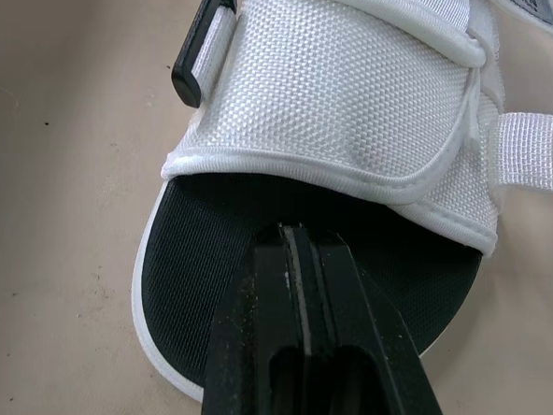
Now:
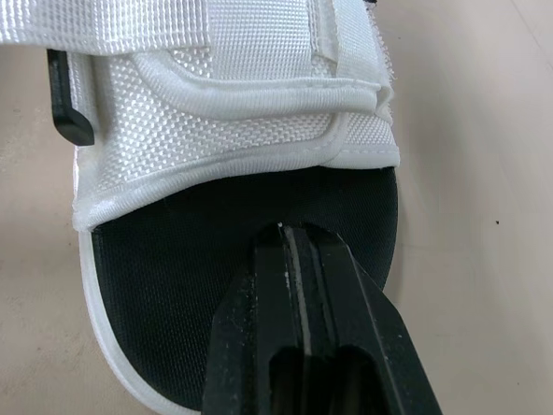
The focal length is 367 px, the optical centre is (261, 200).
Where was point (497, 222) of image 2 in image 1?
out of view
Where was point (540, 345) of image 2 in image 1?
out of view
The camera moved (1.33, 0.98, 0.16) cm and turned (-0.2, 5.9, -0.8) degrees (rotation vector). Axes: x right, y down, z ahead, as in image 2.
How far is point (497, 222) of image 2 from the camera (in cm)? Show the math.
In image 1: out of view, so can't triangulate
Depth: about 17.1 cm
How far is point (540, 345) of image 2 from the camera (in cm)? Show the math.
In image 1: out of view, so can't triangulate
Depth: about 14.9 cm
